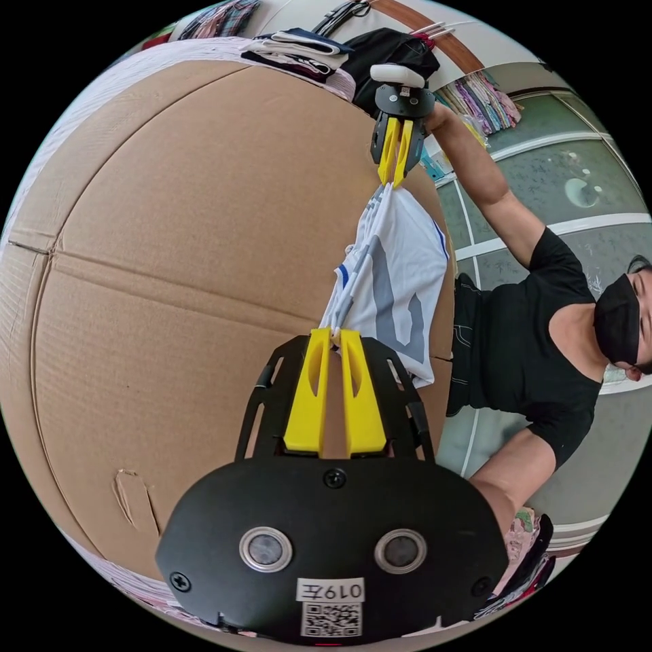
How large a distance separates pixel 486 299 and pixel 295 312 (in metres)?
0.655

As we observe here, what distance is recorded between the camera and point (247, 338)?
0.196 meters

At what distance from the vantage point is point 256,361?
0.654 ft

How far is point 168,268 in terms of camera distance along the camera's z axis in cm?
14.7

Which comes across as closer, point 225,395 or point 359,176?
point 225,395

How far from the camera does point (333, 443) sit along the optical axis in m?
0.246

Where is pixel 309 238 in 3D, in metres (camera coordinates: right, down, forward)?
(-0.028, -0.131, 0.247)

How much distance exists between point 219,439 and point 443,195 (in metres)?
2.638

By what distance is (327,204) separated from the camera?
0.269m

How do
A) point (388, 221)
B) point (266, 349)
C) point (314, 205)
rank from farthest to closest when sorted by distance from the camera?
1. point (388, 221)
2. point (314, 205)
3. point (266, 349)

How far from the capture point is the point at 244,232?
0.196 m

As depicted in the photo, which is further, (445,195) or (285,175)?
(445,195)

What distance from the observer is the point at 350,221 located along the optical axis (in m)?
0.294

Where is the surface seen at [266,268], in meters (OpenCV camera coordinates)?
(-0.074, -0.075, 0.211)

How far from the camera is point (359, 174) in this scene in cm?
32.0

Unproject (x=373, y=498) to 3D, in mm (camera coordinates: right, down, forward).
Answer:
(12, 47, 41)

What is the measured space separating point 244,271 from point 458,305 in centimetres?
64.6

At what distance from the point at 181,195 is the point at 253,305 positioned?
0.167 m

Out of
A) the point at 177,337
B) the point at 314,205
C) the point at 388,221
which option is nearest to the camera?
the point at 177,337

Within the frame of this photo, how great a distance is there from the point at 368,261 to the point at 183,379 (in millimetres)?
272

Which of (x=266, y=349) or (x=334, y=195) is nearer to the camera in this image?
(x=266, y=349)

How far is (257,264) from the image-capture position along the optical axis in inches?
8.06

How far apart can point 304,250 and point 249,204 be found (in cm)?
9.6
